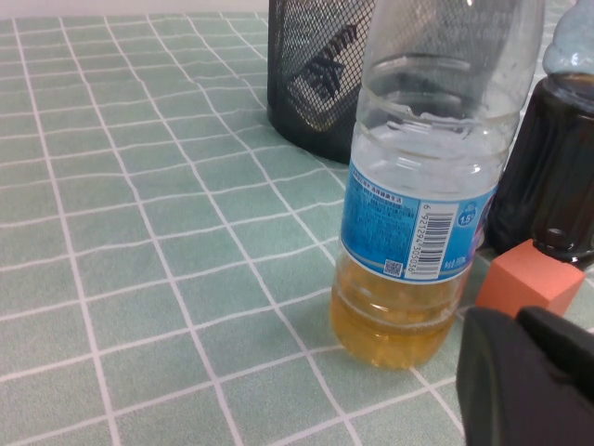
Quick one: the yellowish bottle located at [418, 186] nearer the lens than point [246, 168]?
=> yes
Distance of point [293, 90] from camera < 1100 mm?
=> yes
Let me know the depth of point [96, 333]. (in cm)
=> 28.4 cm
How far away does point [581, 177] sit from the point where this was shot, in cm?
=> 30.5 cm
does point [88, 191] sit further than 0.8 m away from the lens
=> no
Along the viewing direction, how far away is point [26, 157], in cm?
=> 40.6 cm
